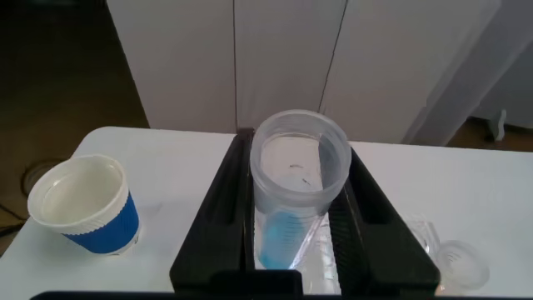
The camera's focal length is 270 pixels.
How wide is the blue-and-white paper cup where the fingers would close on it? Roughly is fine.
4 in wide.
